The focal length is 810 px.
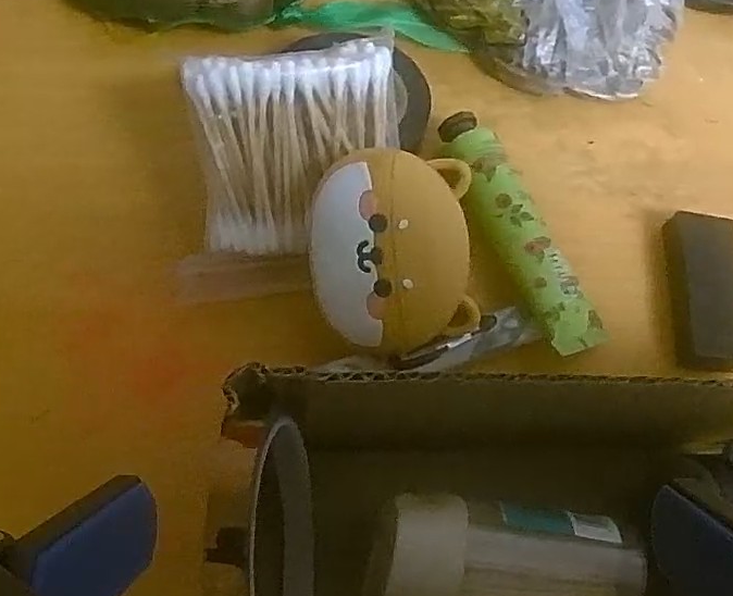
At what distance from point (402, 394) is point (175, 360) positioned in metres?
0.109

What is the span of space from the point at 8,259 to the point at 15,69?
10.2 centimetres

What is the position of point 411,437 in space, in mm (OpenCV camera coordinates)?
(15, 46, 264)

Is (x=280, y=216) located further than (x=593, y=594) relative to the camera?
Yes

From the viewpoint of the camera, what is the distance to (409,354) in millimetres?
283

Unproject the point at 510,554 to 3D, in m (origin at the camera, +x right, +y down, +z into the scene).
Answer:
(0.042, 0.076, 0.228)

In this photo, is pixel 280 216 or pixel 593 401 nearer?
pixel 593 401

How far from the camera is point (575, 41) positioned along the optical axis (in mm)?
351

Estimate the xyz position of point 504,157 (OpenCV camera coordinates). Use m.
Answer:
(0.056, -0.058, 0.325)

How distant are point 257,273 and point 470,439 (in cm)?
10.6

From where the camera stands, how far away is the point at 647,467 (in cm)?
27.4

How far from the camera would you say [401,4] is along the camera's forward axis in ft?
1.245

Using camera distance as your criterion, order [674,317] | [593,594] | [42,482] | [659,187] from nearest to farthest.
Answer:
[593,594]
[42,482]
[674,317]
[659,187]

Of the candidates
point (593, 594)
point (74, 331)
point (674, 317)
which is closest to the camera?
point (593, 594)

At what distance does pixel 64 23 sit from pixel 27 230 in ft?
0.381

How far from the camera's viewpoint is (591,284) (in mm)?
332

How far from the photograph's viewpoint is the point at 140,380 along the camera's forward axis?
29.3cm

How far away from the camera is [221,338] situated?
0.304m

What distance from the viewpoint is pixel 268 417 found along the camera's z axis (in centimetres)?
21.4

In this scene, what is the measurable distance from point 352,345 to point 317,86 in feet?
0.319

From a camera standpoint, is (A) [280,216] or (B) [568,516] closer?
(B) [568,516]

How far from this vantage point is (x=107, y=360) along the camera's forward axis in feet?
0.968

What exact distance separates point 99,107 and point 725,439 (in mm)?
291
